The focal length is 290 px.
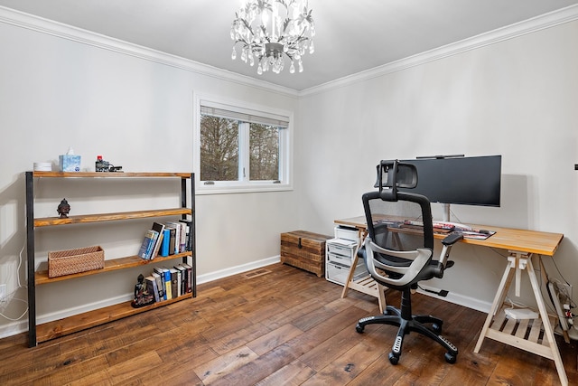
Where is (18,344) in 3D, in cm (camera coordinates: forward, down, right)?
(206, 107, -191)

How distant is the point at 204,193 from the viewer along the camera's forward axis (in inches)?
126

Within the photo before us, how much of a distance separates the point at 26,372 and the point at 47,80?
205 centimetres

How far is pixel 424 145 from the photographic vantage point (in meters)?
2.90

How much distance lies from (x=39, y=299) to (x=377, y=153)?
3364mm

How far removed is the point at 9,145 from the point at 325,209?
3.12m

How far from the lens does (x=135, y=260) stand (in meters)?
2.53

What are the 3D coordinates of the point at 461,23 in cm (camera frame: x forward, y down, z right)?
(229, -133, 136)

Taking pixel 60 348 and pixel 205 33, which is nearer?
pixel 60 348

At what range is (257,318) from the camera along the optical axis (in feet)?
8.00

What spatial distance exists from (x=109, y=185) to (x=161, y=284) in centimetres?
100

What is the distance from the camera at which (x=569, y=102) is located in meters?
2.14

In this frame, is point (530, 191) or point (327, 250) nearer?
point (530, 191)

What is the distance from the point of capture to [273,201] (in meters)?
3.90

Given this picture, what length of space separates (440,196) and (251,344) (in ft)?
6.29

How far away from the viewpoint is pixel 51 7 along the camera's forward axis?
206 cm

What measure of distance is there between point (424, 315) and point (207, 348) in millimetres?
1724

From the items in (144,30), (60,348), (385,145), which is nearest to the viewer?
(60,348)

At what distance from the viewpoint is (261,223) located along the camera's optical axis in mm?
3773

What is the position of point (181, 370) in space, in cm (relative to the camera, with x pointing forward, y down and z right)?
(180, 109, -66)

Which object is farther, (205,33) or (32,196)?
(205,33)

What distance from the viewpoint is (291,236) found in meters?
3.76

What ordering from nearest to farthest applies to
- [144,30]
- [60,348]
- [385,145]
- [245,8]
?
[245,8] → [60,348] → [144,30] → [385,145]
